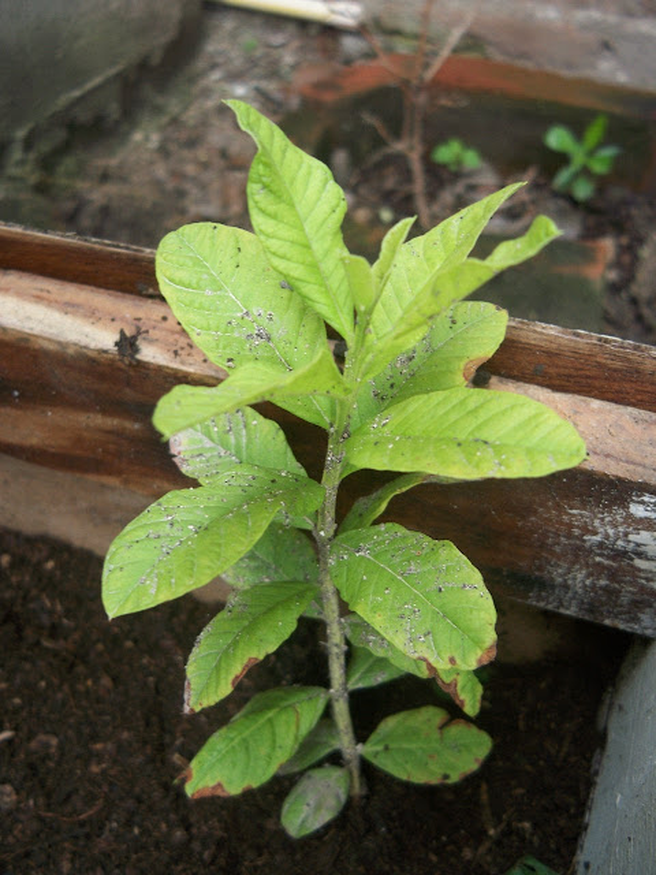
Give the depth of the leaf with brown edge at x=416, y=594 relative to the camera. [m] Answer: 0.45 m
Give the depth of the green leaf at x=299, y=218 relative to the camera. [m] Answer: 0.42 m
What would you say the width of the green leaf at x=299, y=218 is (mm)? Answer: 32 mm
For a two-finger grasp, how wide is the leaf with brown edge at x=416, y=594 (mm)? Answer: 43 mm
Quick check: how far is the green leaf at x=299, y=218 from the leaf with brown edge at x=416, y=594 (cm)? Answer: 14 cm
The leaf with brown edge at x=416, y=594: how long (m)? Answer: 0.07 m
